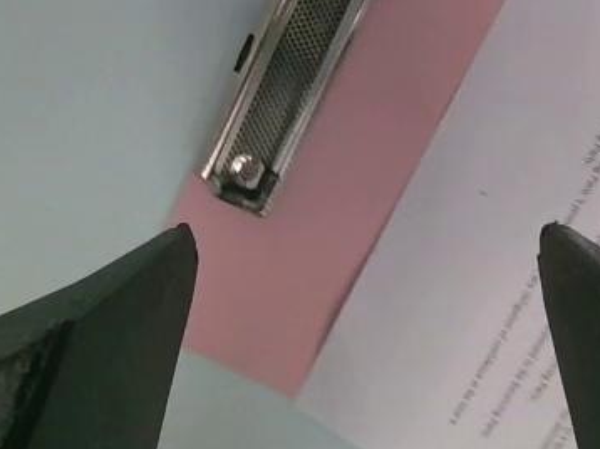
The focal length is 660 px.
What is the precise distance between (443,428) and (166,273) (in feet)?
0.503

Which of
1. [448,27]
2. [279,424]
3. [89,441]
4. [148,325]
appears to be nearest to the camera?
[89,441]

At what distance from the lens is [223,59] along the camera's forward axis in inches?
8.98

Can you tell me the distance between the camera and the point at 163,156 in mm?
240

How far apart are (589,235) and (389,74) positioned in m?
0.089

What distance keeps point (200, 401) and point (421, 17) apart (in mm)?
162

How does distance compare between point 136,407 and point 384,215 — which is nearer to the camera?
point 136,407

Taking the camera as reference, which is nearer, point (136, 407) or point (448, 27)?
point (136, 407)

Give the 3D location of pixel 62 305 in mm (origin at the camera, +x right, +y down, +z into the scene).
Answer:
(-35, 12, 106)

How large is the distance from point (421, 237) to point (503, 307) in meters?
0.039

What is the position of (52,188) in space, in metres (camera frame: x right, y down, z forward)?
(-0.088, -0.014, 0.250)

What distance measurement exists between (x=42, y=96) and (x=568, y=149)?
0.604 feet

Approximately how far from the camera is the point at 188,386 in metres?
0.262

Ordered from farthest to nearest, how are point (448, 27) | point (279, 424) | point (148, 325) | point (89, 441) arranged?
point (279, 424), point (448, 27), point (148, 325), point (89, 441)

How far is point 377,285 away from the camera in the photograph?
0.790 feet

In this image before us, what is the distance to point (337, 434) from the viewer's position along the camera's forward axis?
0.257m

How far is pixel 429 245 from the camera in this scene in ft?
0.770

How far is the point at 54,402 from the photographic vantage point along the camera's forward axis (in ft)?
0.306

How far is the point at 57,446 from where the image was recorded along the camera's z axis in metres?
0.095

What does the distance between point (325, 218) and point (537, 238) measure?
2.93 inches

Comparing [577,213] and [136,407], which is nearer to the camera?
[136,407]

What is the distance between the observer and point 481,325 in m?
0.238

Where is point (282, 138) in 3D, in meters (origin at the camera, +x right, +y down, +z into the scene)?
(-0.006, -0.031, 0.231)
